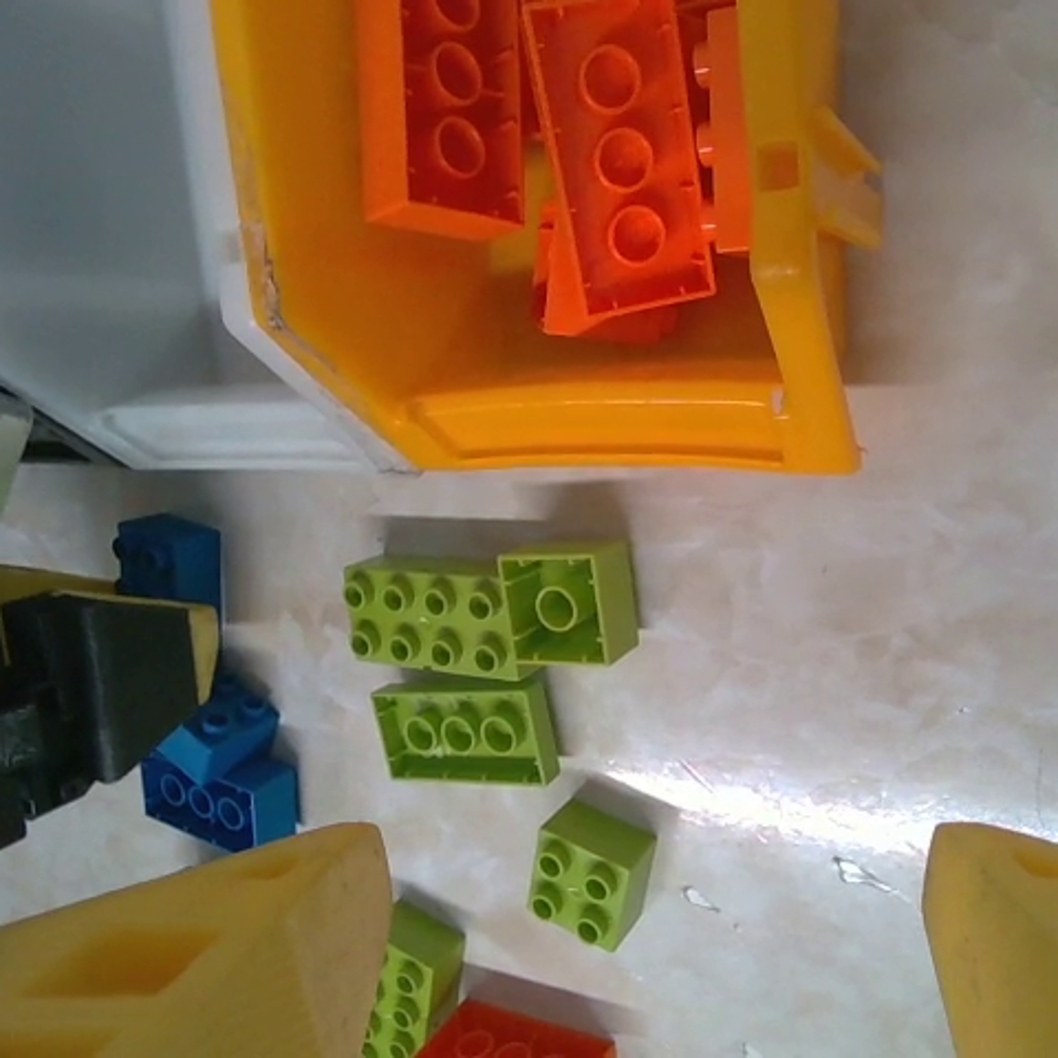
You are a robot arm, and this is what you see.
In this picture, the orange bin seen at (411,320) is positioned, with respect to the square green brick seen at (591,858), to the left.
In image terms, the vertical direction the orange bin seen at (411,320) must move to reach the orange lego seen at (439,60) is up.
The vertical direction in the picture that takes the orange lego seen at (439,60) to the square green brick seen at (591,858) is down.
